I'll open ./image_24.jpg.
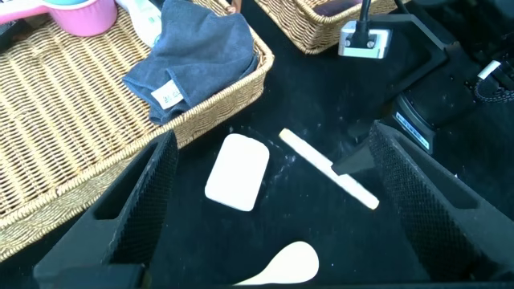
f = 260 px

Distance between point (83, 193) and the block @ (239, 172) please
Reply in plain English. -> It's about 16.3 cm.
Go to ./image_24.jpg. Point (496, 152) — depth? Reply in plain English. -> Looks like 39.4 cm.
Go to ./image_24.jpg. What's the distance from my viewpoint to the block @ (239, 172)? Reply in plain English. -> Close to 30.5 cm.
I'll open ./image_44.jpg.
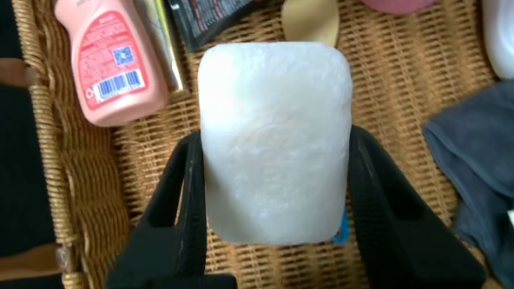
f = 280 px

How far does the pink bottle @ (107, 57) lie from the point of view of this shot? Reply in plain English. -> It's roughly 16.5 cm from the lens.
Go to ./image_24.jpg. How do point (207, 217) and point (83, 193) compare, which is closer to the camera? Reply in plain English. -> The closer one is point (83, 193).
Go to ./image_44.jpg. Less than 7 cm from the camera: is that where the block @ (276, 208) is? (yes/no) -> No
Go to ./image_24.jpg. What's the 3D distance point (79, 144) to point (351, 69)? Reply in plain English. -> The distance is about 40.3 cm.
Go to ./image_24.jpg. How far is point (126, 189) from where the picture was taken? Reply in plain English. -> Roughly 8.9 cm.
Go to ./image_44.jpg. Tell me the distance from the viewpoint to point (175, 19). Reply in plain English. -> Roughly 20.9 cm.
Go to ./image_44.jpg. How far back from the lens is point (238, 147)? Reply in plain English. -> Approximately 10.2 cm.
